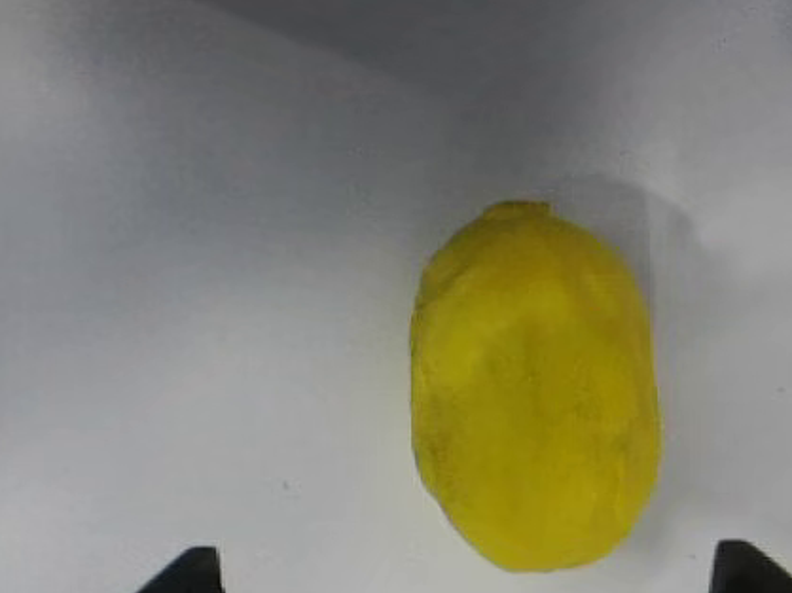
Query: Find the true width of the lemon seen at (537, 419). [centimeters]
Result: About 4.6cm, judging by the image.
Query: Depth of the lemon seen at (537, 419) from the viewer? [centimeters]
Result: Around 16.1cm.
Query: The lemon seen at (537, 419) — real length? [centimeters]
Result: It measures roughly 7.3cm.
